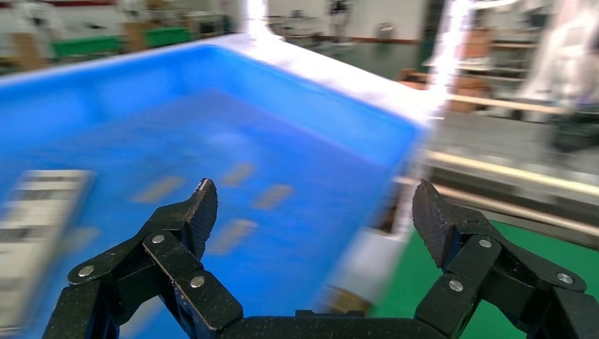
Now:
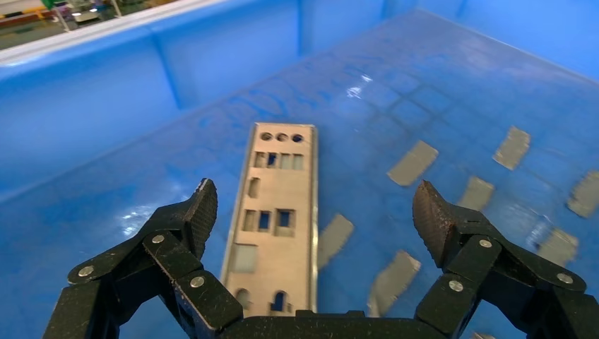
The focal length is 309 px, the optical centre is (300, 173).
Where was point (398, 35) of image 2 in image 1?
[189, 107]
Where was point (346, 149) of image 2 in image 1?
[117, 186]
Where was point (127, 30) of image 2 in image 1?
out of view
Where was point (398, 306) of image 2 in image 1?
hidden
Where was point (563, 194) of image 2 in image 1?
[256, 201]
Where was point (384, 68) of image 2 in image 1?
[169, 130]
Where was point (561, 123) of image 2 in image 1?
[277, 159]
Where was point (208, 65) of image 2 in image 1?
[4, 131]
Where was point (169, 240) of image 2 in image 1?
on the gripper
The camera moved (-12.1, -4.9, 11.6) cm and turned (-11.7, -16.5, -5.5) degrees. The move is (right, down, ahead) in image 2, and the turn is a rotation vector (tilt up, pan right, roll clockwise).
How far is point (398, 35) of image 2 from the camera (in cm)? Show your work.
Match in image 1: (189, 107)
Lens distortion: small
Without the rotation = (189, 107) rotated by (11.7, 16.5, 5.5) degrees = (288, 36)
Shift in x = 288 - 398 = -110 px
Pixels from centre = 288 - 300 = -12 px
Depth = (focal length * move right - pixels from centre * move ahead) / shift = (309 * (-12.1) - (-12) * 11.6) / (-110) = (-3738.9 - (-139.2)) / (-110) = -3599.7 / (-110) = 32.7 cm
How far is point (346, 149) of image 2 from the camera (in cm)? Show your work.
Match in image 1: (117, 186)
Lens distortion: small
Without the rotation = (117, 186) rotated by (11.7, 16.5, 5.5) degrees = (223, 112)
Shift in x = 223 - 346 = -123 px
Pixels from centre = 223 - 300 = -77 px
Depth = (focal length * move right - pixels from centre * move ahead) / shift = (309 * (-12.1) - (-77) * 11.6) / (-123) = (-3738.9 - (-893.2)) / (-123) = -2845.7 / (-123) = 23.1 cm
